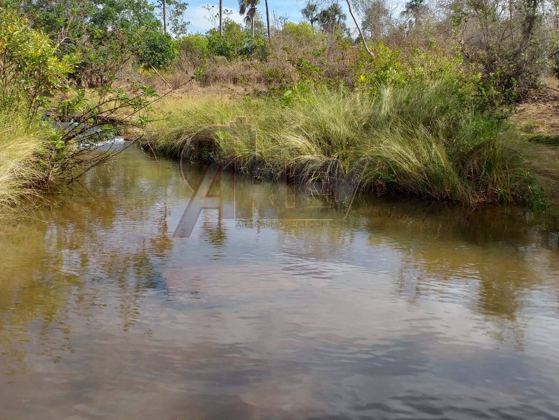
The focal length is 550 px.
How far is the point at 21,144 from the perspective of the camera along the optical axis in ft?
20.6

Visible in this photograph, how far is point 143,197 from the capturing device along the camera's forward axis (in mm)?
7942

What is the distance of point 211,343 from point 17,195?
15.7 ft

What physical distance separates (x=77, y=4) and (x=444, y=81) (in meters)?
14.4

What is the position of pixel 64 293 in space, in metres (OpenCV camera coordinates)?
(-1.59, 0.61, 4.03)

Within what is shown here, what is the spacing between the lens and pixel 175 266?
15.7 ft

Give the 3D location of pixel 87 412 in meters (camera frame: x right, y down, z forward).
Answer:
(-0.90, 0.95, 2.59)

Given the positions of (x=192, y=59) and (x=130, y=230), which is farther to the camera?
(x=192, y=59)

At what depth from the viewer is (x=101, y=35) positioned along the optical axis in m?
7.84

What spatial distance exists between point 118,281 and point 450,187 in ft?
15.6

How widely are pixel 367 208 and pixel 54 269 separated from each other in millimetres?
4214

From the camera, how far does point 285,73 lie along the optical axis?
12902 millimetres

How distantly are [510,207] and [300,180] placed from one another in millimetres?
3358

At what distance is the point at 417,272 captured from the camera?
4.74 m

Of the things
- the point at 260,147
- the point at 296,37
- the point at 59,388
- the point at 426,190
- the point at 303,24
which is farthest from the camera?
the point at 303,24

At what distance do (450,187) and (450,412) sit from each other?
506cm

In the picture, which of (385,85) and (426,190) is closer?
(426,190)

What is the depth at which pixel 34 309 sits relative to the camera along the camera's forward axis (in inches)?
146

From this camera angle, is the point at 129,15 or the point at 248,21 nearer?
the point at 129,15

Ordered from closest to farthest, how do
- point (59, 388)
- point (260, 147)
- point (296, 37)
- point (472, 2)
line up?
1. point (59, 388)
2. point (260, 147)
3. point (472, 2)
4. point (296, 37)

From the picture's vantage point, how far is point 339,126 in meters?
8.74

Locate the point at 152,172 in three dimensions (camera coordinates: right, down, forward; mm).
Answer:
(-2465, -729, 10544)

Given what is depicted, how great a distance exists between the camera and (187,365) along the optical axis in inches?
120
